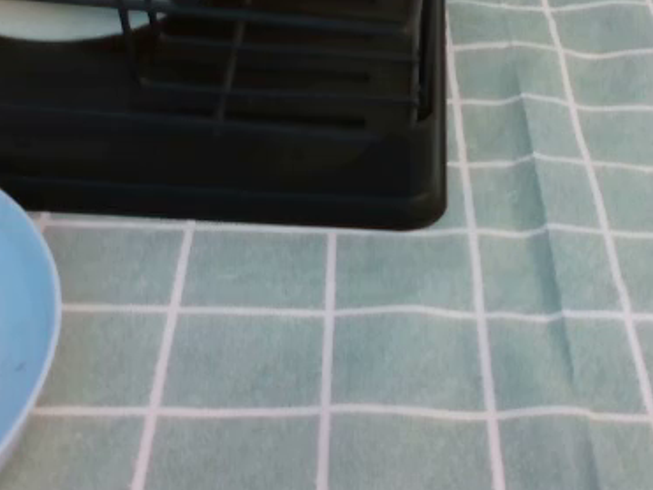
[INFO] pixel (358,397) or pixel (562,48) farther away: pixel (562,48)
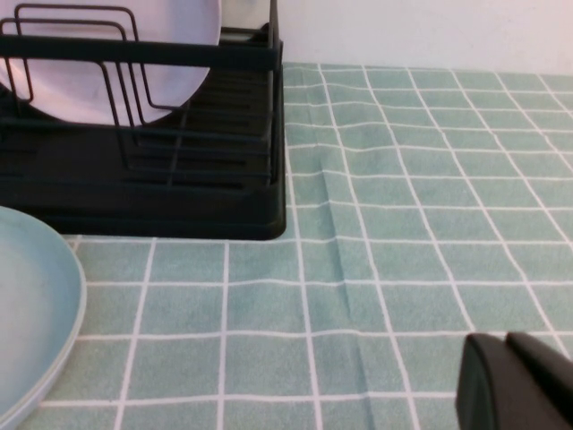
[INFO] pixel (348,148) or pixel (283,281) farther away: pixel (348,148)
